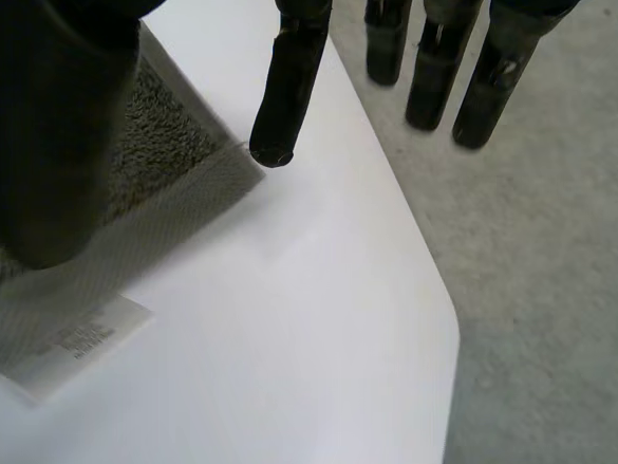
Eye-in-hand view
From the camera, how far is pixel [338, 151]? Answer in inches. 15.7 inches.
If I'm looking through this camera, how far away is pixel [530, 395]? Answer in inches. 22.9 inches.
Camera distance of pixel [468, 391]? Answer in inches. 24.3 inches.
Distance of pixel [400, 414] from the lens? Answer in inches. 13.3 inches.
Next, the distance between pixel [530, 395] and pixel [534, 308]. Answer in inches. 5.5 inches.
Give the depth of pixel [564, 265] relative to the camera. Answer in inches. 19.8 inches.
